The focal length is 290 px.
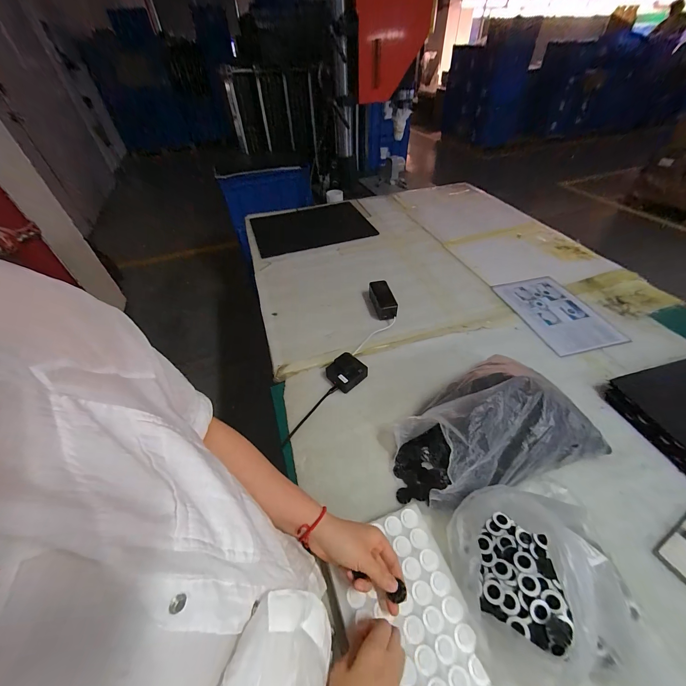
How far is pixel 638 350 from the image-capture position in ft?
2.357

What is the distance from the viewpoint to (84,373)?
0.205 m

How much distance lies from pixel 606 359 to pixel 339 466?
696 mm

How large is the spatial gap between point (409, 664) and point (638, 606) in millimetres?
329

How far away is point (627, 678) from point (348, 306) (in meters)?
0.811

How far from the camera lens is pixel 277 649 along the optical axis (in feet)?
0.831

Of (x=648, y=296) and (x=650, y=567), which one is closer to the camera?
(x=650, y=567)

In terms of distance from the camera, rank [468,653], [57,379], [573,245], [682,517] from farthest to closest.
[573,245] > [682,517] > [468,653] > [57,379]

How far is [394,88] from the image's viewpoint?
4.300ft

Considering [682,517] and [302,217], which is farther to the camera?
[302,217]

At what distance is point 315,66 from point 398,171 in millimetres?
661

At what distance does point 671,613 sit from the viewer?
404mm

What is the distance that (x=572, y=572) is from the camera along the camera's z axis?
33.0 centimetres

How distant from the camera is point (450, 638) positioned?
0.378 m

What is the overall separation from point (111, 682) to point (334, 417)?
493 millimetres

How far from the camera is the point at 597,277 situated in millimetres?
939

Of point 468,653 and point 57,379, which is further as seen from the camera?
point 468,653

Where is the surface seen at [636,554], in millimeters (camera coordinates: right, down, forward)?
(450, 324, 449)

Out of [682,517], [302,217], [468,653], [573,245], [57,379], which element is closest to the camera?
[57,379]

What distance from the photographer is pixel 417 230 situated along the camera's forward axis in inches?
50.64

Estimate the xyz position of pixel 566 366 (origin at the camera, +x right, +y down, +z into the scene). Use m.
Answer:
(0.541, 0.057, 0.709)

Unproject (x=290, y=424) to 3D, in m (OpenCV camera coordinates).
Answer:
(-0.112, 0.175, 0.629)

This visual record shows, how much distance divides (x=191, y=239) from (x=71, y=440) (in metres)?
1.118
